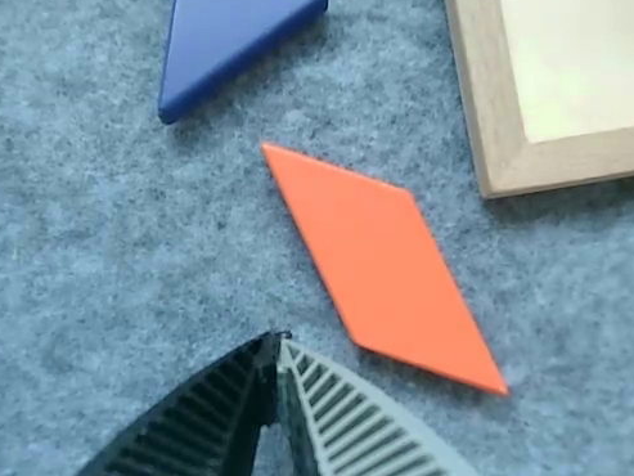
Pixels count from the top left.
- which nearer the surface at (x=332, y=396) or the orange parallelogram seen at (x=385, y=265): The surface at (x=332, y=396).
- viewer distance to the surface at (x=265, y=4): 5.1 inches.
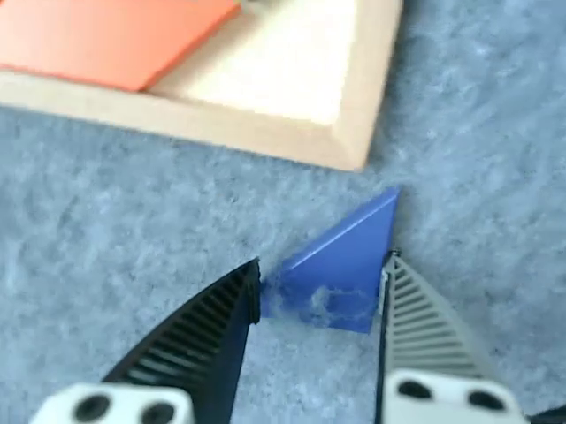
- which nearer the square wooden tray seen at (x=354, y=132) or the grey carpet seen at (x=107, y=222): The square wooden tray.
- viewer distance to the dark blue triangle seen at (x=340, y=266): 4.7 inches.
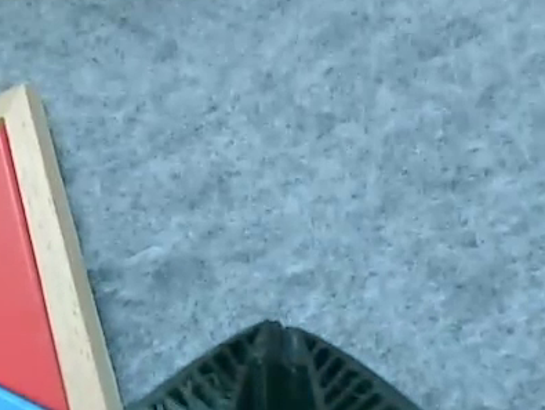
- which nearer the surface at (x=262, y=395) or the surface at (x=480, y=8): The surface at (x=262, y=395).
- viewer distance to the tray seen at (x=75, y=307): 6.8 inches.
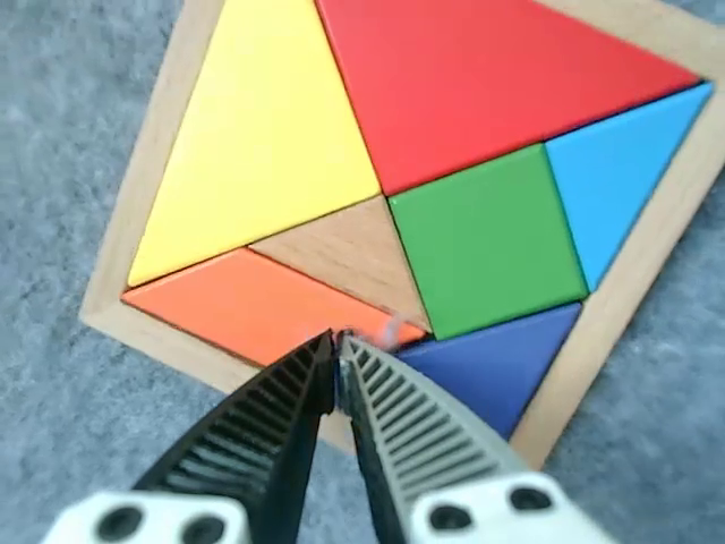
- viewer distance to the surface at (x=579, y=228): 4.4 inches.
